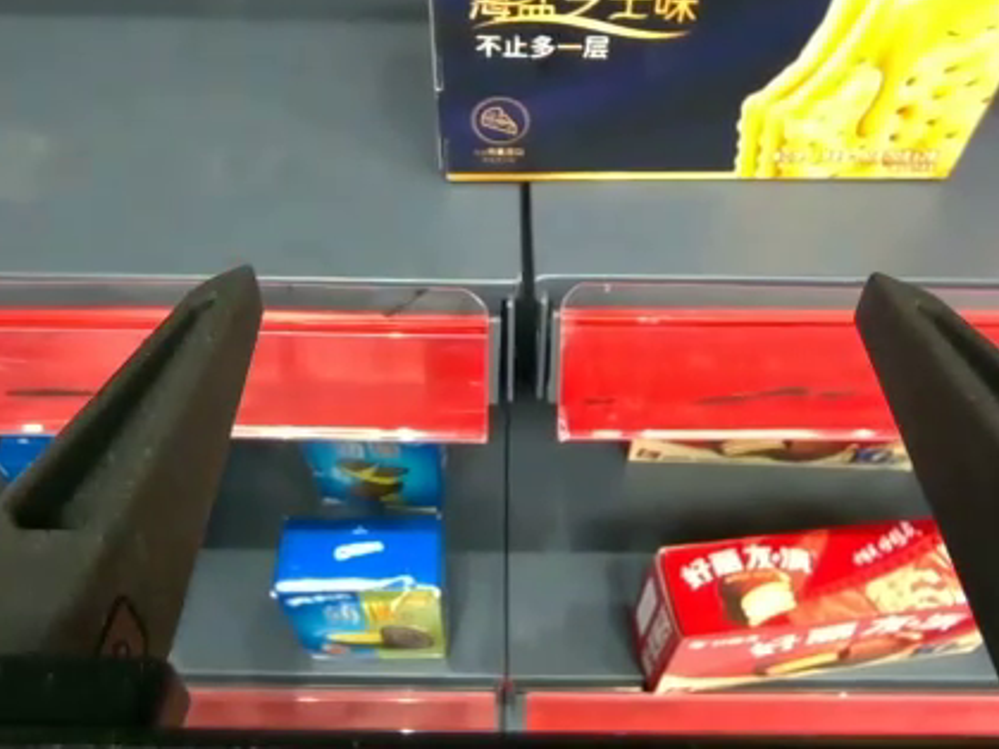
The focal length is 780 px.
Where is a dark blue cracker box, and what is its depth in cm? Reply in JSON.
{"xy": [361, 566], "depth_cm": 44.8}
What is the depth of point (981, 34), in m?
0.20
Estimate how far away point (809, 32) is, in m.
0.20
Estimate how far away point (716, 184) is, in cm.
23.7
